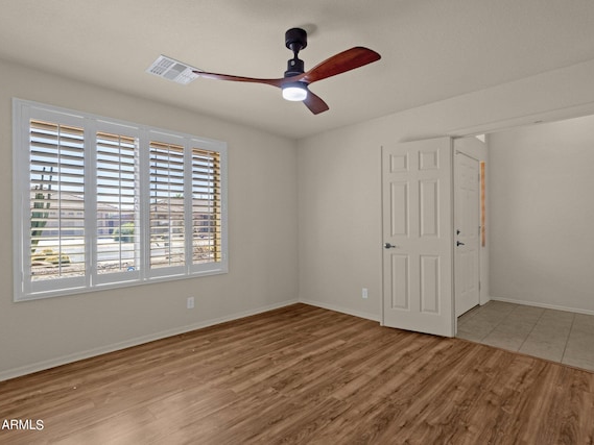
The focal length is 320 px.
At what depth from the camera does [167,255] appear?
3.77 m

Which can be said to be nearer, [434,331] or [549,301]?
[434,331]

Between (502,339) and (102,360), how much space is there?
4146 millimetres

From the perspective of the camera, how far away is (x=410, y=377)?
2662 millimetres

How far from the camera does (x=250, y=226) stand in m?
4.65

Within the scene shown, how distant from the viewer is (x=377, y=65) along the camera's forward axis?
9.23 feet

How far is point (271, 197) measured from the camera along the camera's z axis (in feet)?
16.3

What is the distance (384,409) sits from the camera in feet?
7.29

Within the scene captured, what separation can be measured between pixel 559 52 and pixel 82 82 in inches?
170

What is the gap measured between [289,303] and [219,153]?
2577 millimetres

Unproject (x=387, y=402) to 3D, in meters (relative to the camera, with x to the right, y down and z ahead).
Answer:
(0.66, 1.31, 2.30)

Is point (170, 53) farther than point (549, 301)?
No

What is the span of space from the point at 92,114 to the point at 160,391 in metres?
2.70

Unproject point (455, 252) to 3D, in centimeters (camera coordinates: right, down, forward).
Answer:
(200, 38, 398)

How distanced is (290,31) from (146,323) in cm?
326

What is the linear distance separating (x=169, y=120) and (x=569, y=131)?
5449mm

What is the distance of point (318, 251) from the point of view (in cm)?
506

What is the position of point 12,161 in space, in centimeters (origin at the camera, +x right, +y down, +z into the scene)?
(-246, -53, 281)

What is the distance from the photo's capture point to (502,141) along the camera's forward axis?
5072mm

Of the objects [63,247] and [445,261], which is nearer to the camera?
[63,247]

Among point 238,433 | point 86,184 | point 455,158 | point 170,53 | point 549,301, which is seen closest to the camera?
point 238,433

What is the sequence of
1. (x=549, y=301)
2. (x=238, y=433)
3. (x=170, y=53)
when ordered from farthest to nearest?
1. (x=549, y=301)
2. (x=170, y=53)
3. (x=238, y=433)

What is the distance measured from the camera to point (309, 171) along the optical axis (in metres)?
5.17
